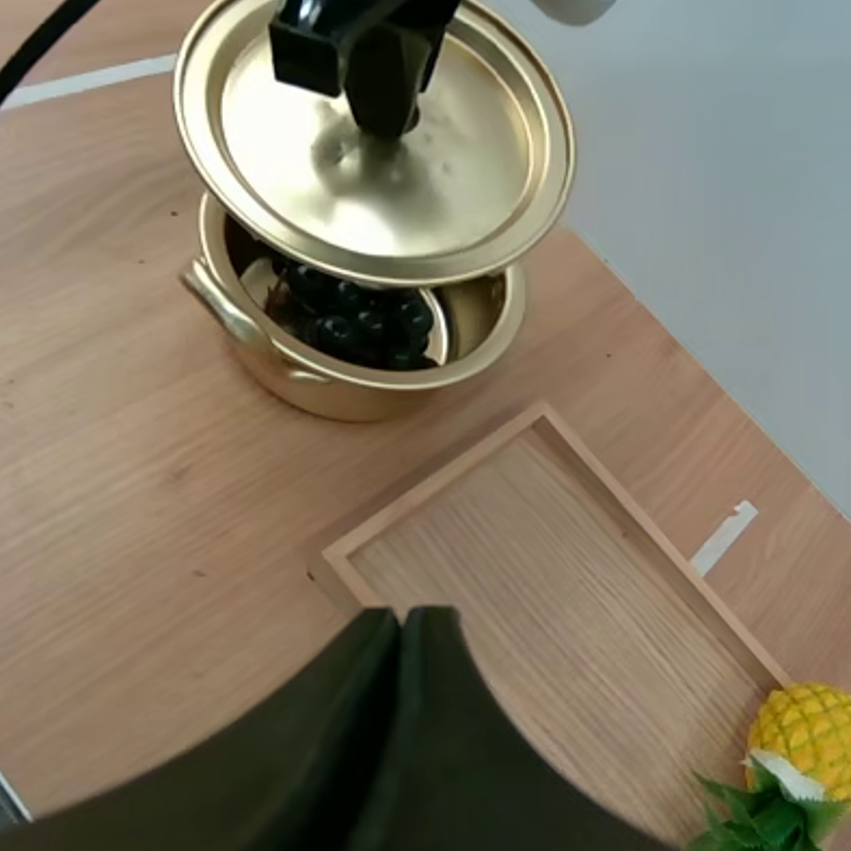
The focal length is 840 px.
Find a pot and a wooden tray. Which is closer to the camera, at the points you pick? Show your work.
Pot: pixel (312, 374), depth ≈ 37.8 cm
Wooden tray: pixel (541, 599), depth ≈ 42.2 cm
Comparison: 37.8 < 42.2
Closer to the camera: pot
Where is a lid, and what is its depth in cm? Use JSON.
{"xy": [454, 163], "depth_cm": 37.2}
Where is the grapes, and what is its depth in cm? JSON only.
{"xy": [357, 320], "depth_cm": 41.0}
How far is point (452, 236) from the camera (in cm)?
35.7
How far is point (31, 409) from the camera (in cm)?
37.8
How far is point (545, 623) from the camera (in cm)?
41.6
